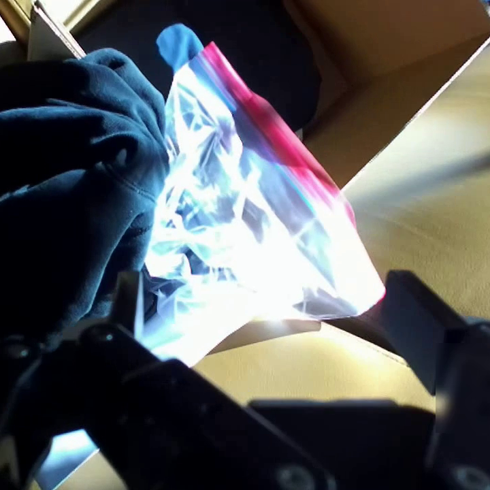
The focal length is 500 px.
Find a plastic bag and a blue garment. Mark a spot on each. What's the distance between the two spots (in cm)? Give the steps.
Plastic bag: pixel (257, 247), depth ≈ 43.3 cm
Blue garment: pixel (12, 162), depth ≈ 40.0 cm
Offset across the image ≈ 21.3 cm
Depth offset = 43.3 - 40.0 = 3.3 cm
Total distance = √(offset across the image² + depth offset²) = √(21.3² + 3.3²) = 21.6 cm
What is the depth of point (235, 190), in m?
0.437
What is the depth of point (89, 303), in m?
0.328
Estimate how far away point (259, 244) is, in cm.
43.2
